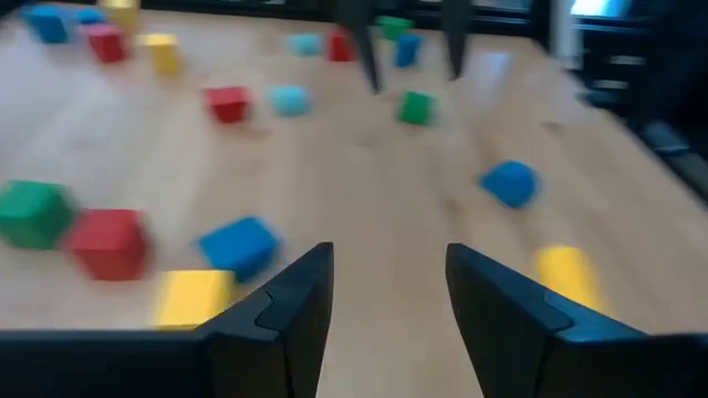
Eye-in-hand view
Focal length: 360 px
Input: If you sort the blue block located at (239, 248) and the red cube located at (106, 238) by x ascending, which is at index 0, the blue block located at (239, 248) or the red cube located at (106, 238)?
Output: The red cube.
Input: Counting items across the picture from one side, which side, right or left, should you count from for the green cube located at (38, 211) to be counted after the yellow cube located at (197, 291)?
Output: Right.
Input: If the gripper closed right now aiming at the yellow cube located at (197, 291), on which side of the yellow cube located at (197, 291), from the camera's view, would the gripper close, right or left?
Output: Right.
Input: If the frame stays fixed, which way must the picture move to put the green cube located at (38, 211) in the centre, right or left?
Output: Right.
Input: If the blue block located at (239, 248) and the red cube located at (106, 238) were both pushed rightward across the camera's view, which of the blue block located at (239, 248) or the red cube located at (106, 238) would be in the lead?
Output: The blue block.
